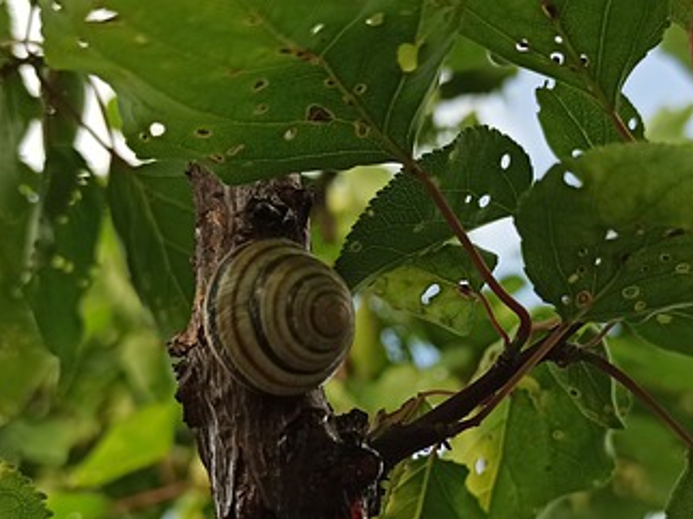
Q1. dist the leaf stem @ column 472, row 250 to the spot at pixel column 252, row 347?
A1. 38 millimeters

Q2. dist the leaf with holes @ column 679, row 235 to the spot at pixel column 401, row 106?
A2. 43 millimeters

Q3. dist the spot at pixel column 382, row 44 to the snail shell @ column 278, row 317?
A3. 38 millimeters

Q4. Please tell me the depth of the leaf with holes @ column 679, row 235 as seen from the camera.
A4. The depth is 287 millimeters.

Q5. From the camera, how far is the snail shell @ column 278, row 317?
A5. Estimated at 298 millimeters.

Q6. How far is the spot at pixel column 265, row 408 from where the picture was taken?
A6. Looks like 303 millimeters.

